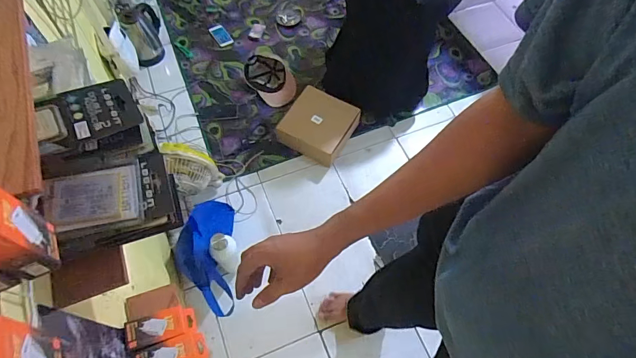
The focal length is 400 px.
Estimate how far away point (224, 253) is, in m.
1.215
